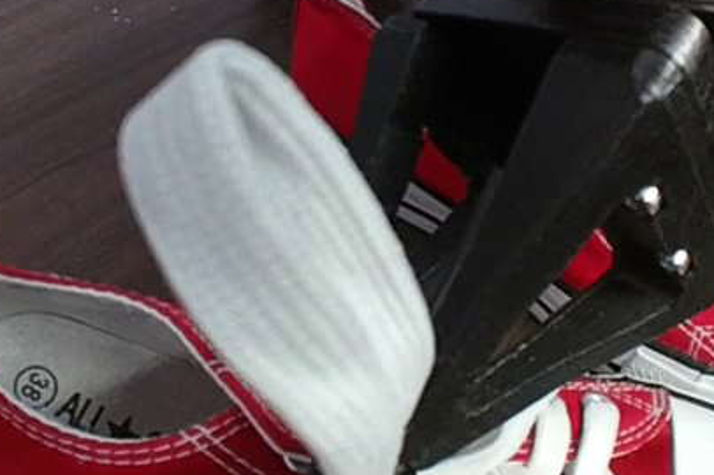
**Question:** If someone wants the gripper to touch the insole, which way, right or left, should they move it in the camera's view?
1) right
2) left
**Answer:** 2)

**Question:** Hit the insole sideways toward the farthest side edge of the frame. Which way is that, right or left?
1) right
2) left
**Answer:** 1)

